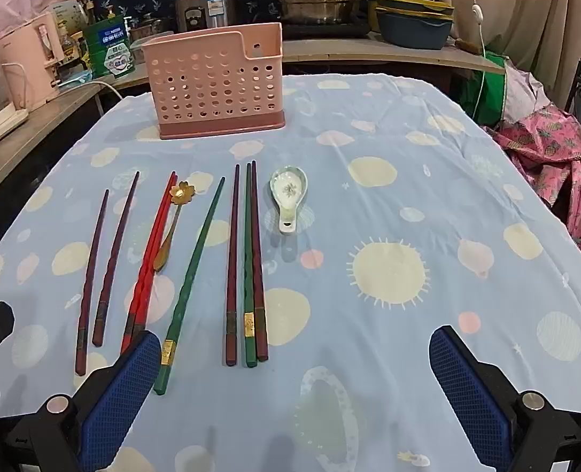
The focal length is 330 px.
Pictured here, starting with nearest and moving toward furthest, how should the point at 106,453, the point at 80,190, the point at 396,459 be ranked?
1. the point at 106,453
2. the point at 396,459
3. the point at 80,190

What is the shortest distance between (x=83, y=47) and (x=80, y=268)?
1093mm

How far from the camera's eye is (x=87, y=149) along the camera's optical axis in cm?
45.2

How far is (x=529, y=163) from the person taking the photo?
0.761m

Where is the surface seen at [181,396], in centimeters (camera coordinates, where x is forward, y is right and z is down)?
(19.0, -7.2, 10.4)

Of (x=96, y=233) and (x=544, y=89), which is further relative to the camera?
(x=544, y=89)

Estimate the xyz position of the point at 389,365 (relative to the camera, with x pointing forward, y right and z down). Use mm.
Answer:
(199, 65, 85)

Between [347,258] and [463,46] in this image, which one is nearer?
[347,258]

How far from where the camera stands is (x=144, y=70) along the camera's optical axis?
78.6 cm

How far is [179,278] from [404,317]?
0.592 feet

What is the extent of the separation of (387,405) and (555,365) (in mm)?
142

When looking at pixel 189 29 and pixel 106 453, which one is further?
pixel 189 29

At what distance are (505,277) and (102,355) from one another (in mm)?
334

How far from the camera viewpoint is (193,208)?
32.9 cm

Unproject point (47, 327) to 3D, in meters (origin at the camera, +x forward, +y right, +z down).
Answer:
(0.227, -0.216, 0.080)

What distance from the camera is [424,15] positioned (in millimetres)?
678

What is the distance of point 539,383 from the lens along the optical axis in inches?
6.69

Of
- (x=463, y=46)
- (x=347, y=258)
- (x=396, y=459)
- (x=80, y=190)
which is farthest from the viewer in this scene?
(x=463, y=46)

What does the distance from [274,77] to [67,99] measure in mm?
571

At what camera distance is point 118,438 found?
7.2 cm

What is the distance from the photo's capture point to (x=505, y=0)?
0.828 m

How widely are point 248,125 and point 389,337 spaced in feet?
1.144

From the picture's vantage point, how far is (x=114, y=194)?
14.15 inches
